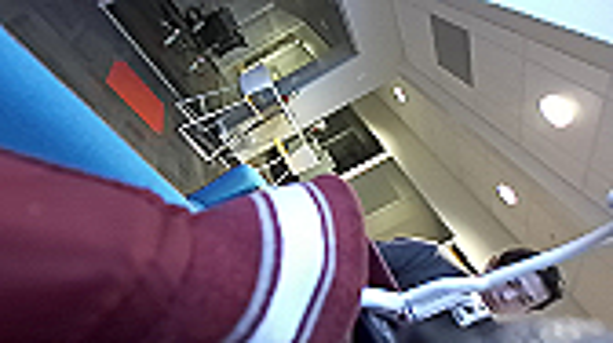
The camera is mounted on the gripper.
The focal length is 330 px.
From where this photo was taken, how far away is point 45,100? 61.9 centimeters
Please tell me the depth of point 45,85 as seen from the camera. 62.2 centimeters
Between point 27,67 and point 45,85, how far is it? 3.9 centimeters
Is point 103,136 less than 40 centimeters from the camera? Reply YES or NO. NO
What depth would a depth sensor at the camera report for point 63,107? 64.5 centimeters
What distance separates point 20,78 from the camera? 59.1 centimeters
